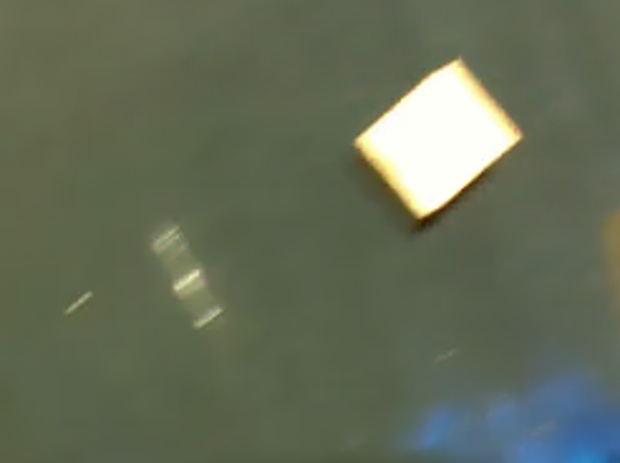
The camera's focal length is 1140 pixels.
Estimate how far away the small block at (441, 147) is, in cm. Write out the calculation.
True span ~ 3.1 cm
Edge pixels: (400, 100), (473, 184)
Span in the image = sqrt((473 - 400)**2 + (184 - 100)**2) = 111 px
Distance from the camera = focal length * true span / span in the image = 1140 * 3.1 / 111 = 31.8 cm
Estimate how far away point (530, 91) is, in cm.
35.3
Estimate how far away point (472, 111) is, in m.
0.323
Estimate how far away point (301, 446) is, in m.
0.347
